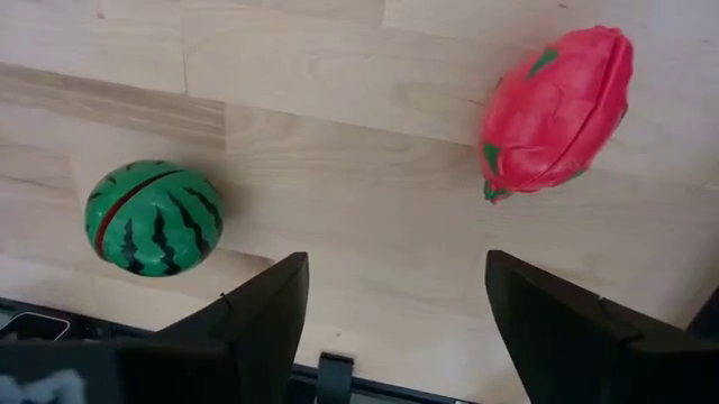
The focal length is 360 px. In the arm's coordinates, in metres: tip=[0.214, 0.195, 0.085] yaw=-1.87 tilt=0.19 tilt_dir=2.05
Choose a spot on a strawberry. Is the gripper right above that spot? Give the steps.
Strawberry: at (557, 109)
Going straight down, the gripper lands at: (404, 156)
Error right in the picture ≈ 0.054 m
Error up in the picture ≈ 0.038 m
Picture right, in the arm's axes = (cos(yaw), sin(yaw)) = (cos(-1.87), sin(-1.87)) = (-0.295, -0.956)
Picture up, in the arm's axes = (-sin(yaw), cos(yaw)) = (0.956, -0.295)
Move = error right * picture right + error up * picture up = 0.054 * (-0.295, -0.956) + 0.038 * (0.956, -0.295) = (0.020, -0.063) m
Goal = tip + move = (0.214, 0.195) + (0.020, -0.063) = (0.234, 0.132) m
Distance to move = sqrt(0.020^2 + (-0.063)^2) = 0.066 m
Lined up (within 0.02 m)? 0.066 >= 0.02, so no
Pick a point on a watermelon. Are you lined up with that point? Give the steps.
Watermelon: at (154, 217)
Going straight down, the gripper lands at: (404, 156)
Error right in the picture ≈ -0.111 m
Error up in the picture ≈ -0.014 m
Picture right, in the arm's axes = (cos(yaw), sin(yaw)) = (cos(-1.87), sin(-1.87)) = (-0.295, -0.956)
Picture up, in the arm's axes = (-sin(yaw), cos(yaw)) = (0.956, -0.295)
Move = error right * picture right + error up * picture up = -0.111 * (-0.295, -0.956) + (-0.014) * (0.956, -0.295) = (0.019, 0.110) m
Goal = tip + move = (0.214, 0.195) + (0.019, 0.110) = (0.233, 0.305) m
Distance to move = sqrt(0.019^2 + 0.110^2) = 0.112 m
Lined up (within 0.02 m)? 0.112 >= 0.02, so no
